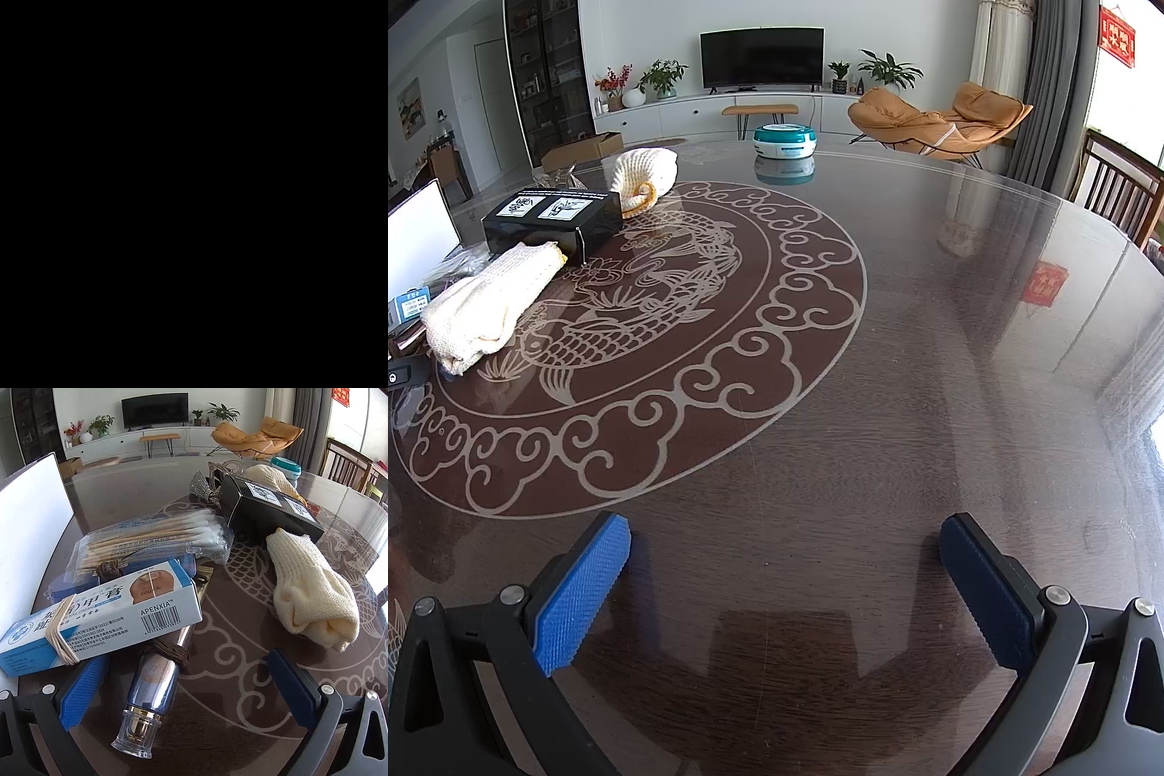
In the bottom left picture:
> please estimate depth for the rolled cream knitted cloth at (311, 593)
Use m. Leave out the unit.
0.097
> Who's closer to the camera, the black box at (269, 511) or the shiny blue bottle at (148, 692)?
shiny blue bottle
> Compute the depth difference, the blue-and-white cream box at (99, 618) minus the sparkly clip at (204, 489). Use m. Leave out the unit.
-0.134
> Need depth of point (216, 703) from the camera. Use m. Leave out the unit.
0.094
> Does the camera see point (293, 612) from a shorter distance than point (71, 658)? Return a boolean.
False
